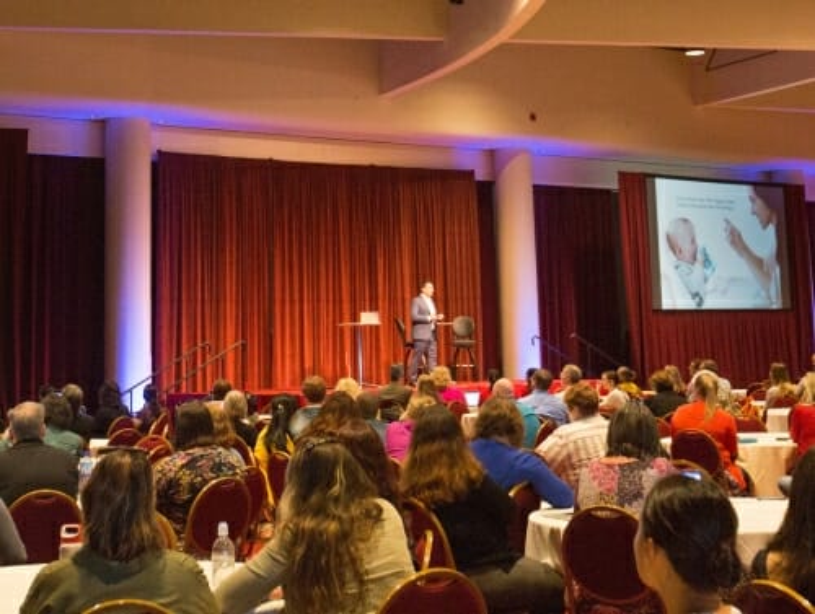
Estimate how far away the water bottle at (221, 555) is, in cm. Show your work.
Edges: (220, 521), (220, 582)
Real span ≈ 20.6 cm
Span in the image = 582 - 521 = 61 px
Focal length ≈ 900 px
Depth = focal length * real span / span in the image = 900 * 20.6 / 61 = 303.9 cm
